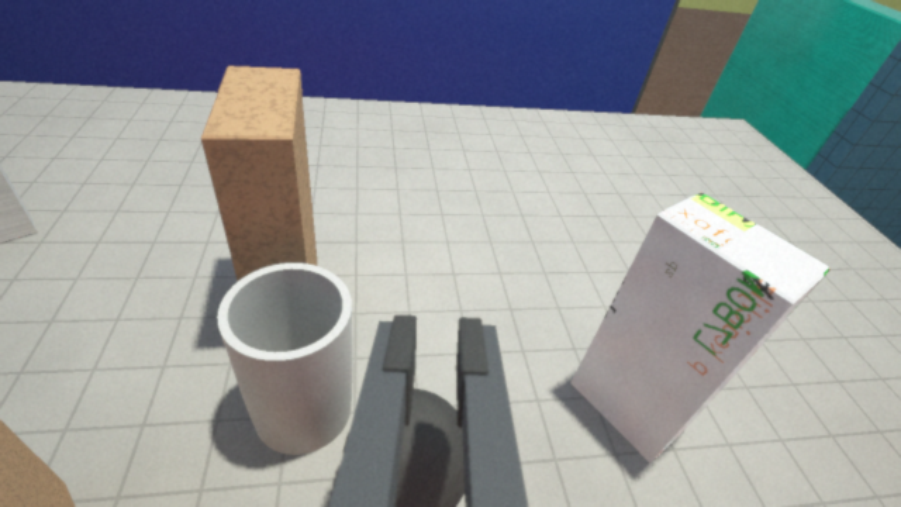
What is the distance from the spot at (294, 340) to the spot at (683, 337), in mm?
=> 139
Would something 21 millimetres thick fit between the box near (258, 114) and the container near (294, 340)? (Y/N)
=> N
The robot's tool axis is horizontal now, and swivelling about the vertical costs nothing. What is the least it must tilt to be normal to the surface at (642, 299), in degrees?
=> 0
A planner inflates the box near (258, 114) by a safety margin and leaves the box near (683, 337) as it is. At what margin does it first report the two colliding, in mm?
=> 114
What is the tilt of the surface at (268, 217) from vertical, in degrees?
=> 0
